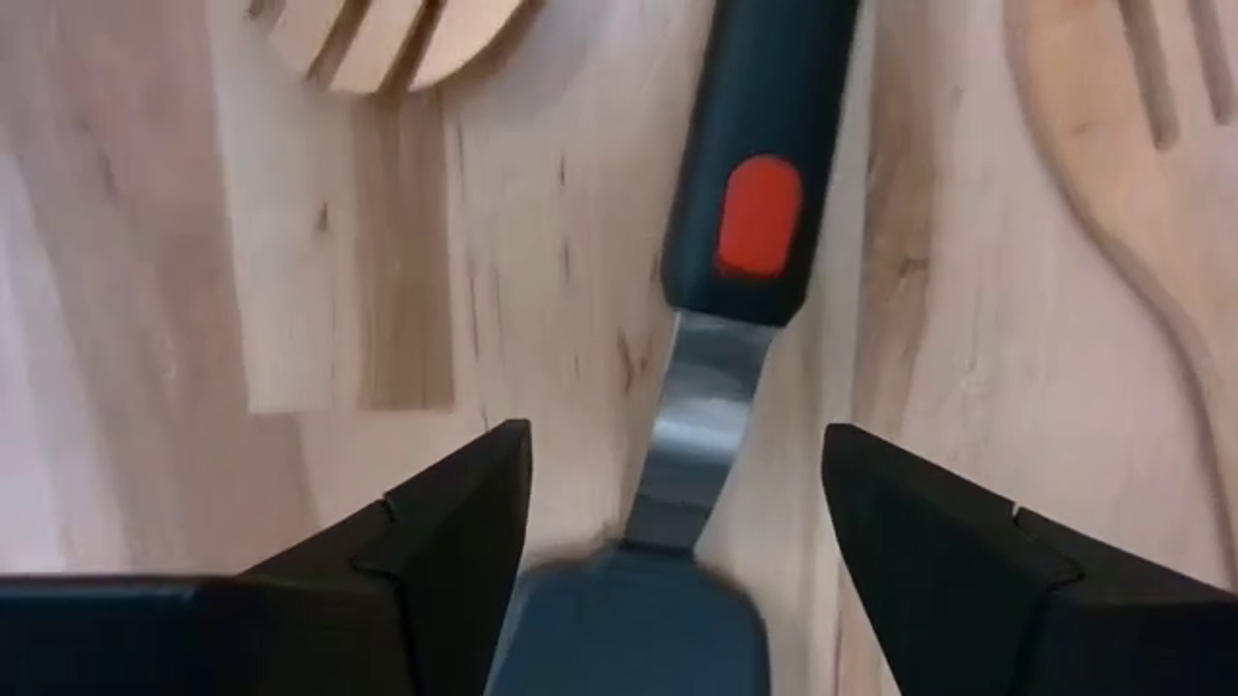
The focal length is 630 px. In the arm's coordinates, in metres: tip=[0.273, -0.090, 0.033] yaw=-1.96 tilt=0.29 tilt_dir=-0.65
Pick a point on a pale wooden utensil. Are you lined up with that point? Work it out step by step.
Pale wooden utensil: pixel (1124, 60)
Where the gripper would land: (669, 444)
Gap right in the image ≈ 0.092 m
Gap up in the image ≈ 0.077 m
Image right, in the arm's axes = (cos(yaw), sin(yaw)) = (cos(-1.96), sin(-1.96)) = (-0.379, -0.925)
Image up, in the arm's axes = (-sin(yaw), cos(yaw)) = (0.925, -0.379)
Move = gap right × image right + gap up × image up = 0.092 × (-0.379, -0.925) + 0.077 × (0.925, -0.379) = (0.036, -0.114) m
New position = tip + move = (0.273, -0.090) + (0.036, -0.114) = (0.309, -0.204) m
Distance to move = √(0.036² + (-0.114)²) = 0.120 m
Lined up (within 0.02 m)? 0.120 ≥ 0.02, so no
